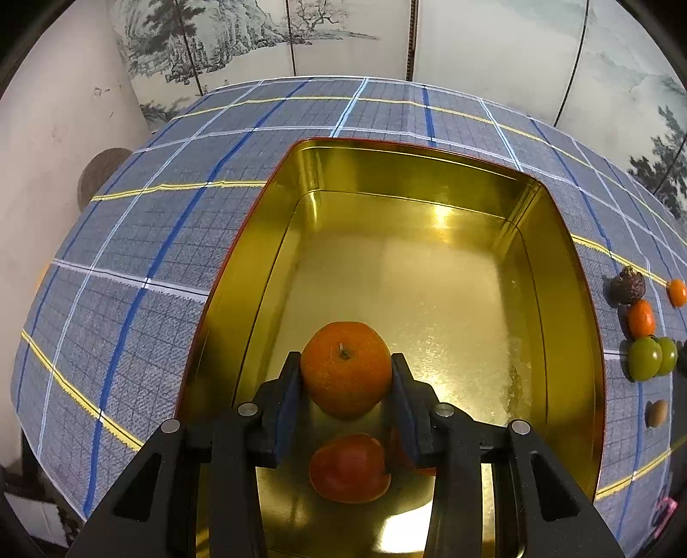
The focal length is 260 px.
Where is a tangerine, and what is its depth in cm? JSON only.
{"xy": [346, 368], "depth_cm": 9.8}
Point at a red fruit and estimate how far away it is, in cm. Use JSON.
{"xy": [350, 467], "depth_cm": 8.2}
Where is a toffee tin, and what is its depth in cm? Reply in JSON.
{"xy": [554, 274], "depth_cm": 12.4}
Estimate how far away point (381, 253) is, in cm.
16.3
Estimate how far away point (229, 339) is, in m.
0.113
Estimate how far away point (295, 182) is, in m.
0.161
